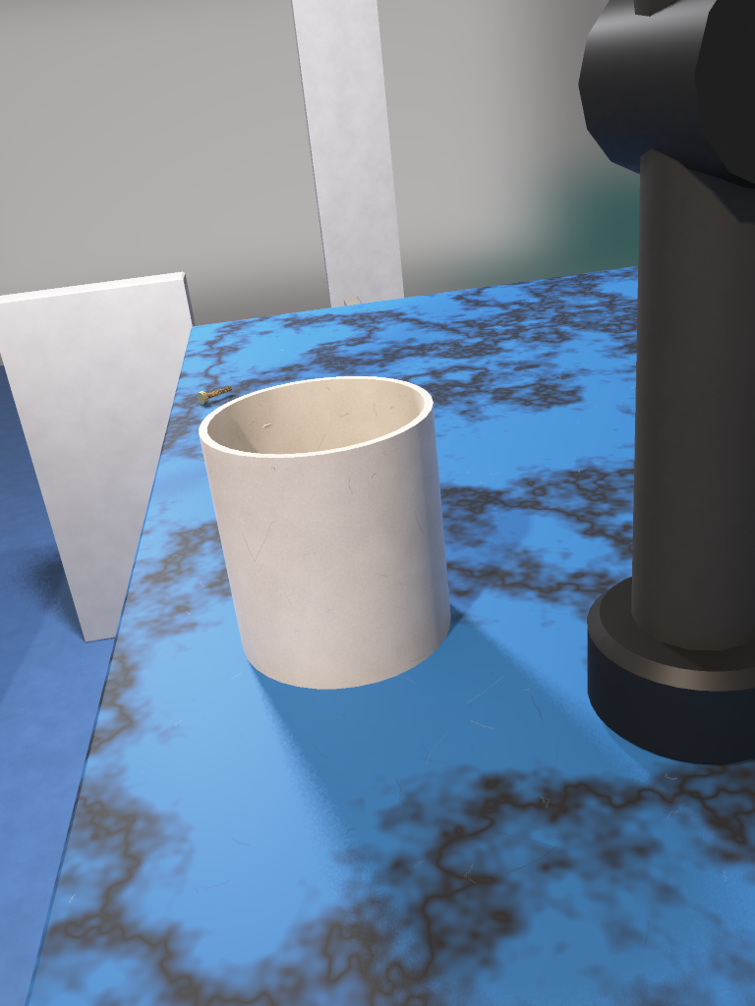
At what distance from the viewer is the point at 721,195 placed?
8.28 inches

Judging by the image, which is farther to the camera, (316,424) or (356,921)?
(316,424)

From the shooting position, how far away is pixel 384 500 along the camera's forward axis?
299mm

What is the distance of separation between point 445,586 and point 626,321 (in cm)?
48.2

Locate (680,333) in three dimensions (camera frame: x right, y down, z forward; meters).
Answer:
(0.079, -0.044, 0.229)

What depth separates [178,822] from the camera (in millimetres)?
271

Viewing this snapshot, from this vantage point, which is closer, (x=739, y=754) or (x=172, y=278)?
(x=739, y=754)

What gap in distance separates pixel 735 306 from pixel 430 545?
14.1 centimetres

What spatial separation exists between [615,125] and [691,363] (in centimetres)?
6.5

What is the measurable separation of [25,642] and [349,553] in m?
1.938

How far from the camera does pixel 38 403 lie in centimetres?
176.5

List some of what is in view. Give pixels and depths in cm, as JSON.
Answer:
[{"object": "bolt", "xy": [205, 397], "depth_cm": 65.7}]

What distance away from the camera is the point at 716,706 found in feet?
0.840

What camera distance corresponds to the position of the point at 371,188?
8.762ft

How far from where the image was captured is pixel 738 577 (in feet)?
0.835

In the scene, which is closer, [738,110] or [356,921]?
[738,110]

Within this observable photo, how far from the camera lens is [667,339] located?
23.2 cm

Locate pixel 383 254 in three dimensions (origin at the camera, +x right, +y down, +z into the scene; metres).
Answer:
(0.020, -0.783, 2.757)
